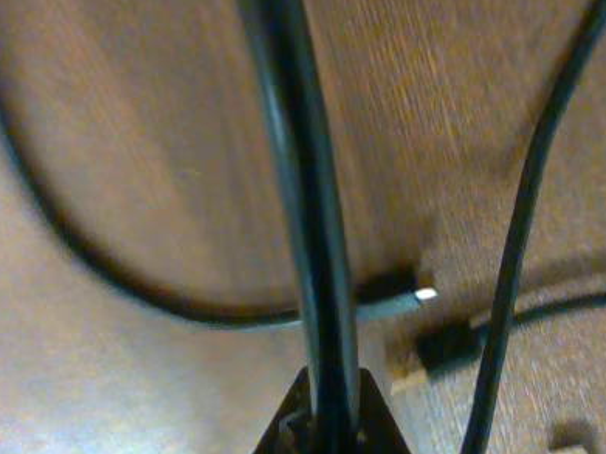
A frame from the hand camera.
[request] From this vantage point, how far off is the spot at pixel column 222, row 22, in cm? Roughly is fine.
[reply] 15
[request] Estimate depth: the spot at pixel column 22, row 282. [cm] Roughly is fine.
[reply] 18
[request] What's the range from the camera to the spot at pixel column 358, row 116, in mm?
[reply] 152
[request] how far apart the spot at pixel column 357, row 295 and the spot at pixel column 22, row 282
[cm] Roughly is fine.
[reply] 12
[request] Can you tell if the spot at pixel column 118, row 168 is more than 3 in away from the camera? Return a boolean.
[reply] True
